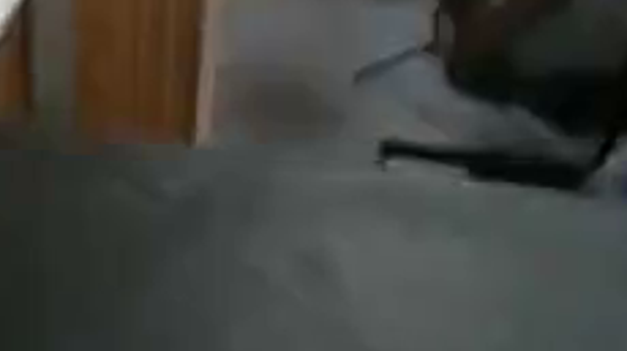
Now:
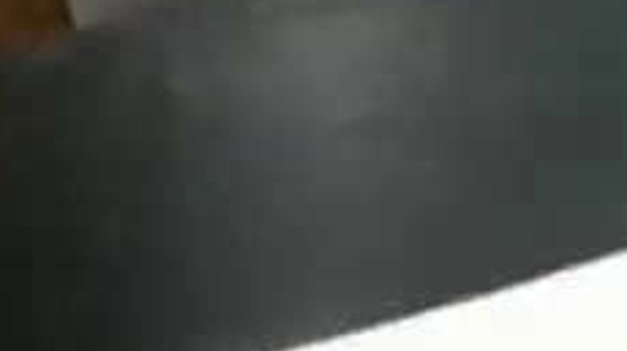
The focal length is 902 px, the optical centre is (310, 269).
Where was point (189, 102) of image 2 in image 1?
[358, 317]
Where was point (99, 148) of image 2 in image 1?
out of view
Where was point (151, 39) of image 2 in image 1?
[322, 198]
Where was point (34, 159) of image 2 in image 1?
[134, 337]
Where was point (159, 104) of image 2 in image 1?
[318, 307]
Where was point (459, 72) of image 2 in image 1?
out of view
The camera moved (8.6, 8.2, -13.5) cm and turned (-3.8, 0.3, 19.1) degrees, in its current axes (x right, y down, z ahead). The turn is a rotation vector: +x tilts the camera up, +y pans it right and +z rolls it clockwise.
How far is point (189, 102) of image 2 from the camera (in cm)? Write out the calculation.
Match in image 1: (358, 317)
Lens distortion: small
With the camera's turn undone = (358, 317) rotated by (3.8, -0.3, -19.1) degrees = (356, 241)
Shift in x = 356 - 189 = 167 px
Pixels from centre = 356 - 310 = 46 px
Depth = (focal length * move right - pixels from centre * move ahead) / shift = (902 * 8.6 - 46 * (-13.5)) / 167 = (7757.2 - (-621)) / 167 = 8378.2 / 167 = 50.2 cm
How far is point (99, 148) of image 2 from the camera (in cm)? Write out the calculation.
Match in image 1: out of view, so can't triangulate
Depth by eye ≈ 47.4 cm
